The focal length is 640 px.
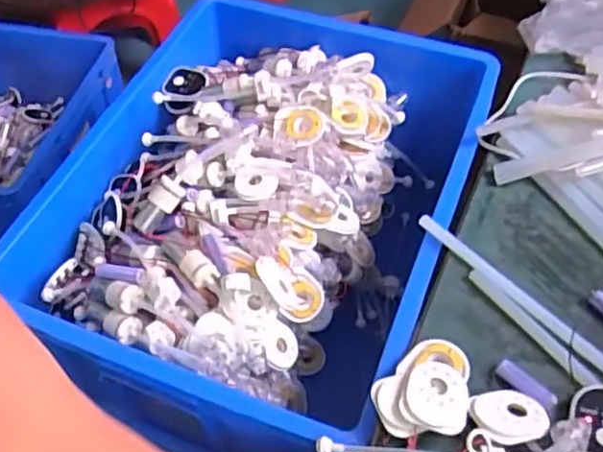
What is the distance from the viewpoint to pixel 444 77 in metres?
0.839

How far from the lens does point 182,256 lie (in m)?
0.624

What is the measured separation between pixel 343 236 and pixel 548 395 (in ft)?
0.977

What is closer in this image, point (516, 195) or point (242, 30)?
point (516, 195)

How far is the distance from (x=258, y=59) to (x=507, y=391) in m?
0.527

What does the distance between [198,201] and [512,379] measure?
35.4 centimetres

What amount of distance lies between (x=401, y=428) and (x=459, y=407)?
47 millimetres

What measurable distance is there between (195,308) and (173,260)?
0.053 meters

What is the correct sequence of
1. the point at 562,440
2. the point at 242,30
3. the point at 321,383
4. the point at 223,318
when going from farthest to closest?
the point at 242,30
the point at 321,383
the point at 223,318
the point at 562,440

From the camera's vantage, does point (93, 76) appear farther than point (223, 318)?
Yes

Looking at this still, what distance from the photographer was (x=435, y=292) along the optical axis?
595 mm

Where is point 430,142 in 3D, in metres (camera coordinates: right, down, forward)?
(0.180, -0.118, 0.918)

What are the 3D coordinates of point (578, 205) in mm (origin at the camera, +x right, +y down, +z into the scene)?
(268, -20, 646)

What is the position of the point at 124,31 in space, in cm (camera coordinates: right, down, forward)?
(-55.3, -60.9, 197.0)

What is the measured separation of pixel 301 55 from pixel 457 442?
1.746 feet

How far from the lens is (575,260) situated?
617mm

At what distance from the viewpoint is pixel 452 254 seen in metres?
0.625

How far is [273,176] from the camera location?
2.263ft

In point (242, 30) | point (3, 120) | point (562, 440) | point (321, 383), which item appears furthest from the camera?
point (3, 120)

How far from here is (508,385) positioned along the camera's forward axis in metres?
0.534

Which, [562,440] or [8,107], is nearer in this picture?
[562,440]

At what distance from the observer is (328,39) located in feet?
2.877

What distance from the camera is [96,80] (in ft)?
3.916
